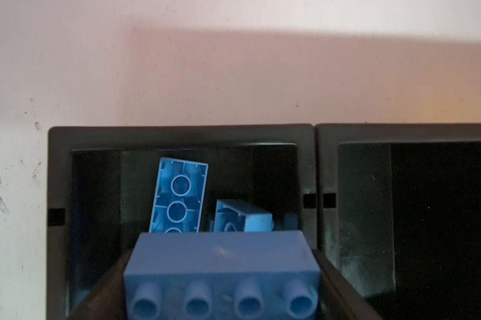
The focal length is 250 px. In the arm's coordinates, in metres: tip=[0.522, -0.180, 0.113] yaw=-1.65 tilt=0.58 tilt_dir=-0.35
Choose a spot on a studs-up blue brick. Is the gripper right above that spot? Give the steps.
Studs-up blue brick: pixel (221, 291)
Where the gripper would land: (221, 265)
Error right in the picture ≈ -0.004 m
Error up in the picture ≈ 0.004 m
Picture right, in the arm's axes = (cos(yaw), sin(yaw)) = (cos(-1.65), sin(-1.65)) = (-0.079, -0.997)
Picture up, in the arm's axes = (-sin(yaw), cos(yaw)) = (0.997, -0.079)
Move = error right × picture right + error up × picture up = -0.004 × (-0.079, -0.997) + 0.004 × (0.997, -0.079) = (0.004, 0.004) m
Target = tip + move = (0.522, -0.180) + (0.004, 0.004) = (0.526, -0.176) m
Distance to move = √(0.004² + 0.004²) = 0.006 m
Lined up (within 0.02 m)? 0.006 < 0.02, so yes
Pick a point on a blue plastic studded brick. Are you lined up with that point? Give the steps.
Blue plastic studded brick: pixel (181, 178)
Where the gripper would land: (221, 265)
Error right in the picture ≈ -0.014 m
Error up in the picture ≈ 0.024 m
Picture right, in the arm's axes = (cos(yaw), sin(yaw)) = (cos(-1.65), sin(-1.65)) = (-0.079, -0.997)
Picture up, in the arm's axes = (-sin(yaw), cos(yaw)) = (0.997, -0.079)
Move = error right × picture right + error up × picture up = -0.014 × (-0.079, -0.997) + 0.024 × (0.997, -0.079) = (0.025, 0.012) m
Target = tip + move = (0.522, -0.180) + (0.025, 0.012) = (0.547, -0.168) m
Distance to move = √(0.025² + 0.012²) = 0.028 m
Lined up (within 0.02 m)? 0.028 ≥ 0.02, so no
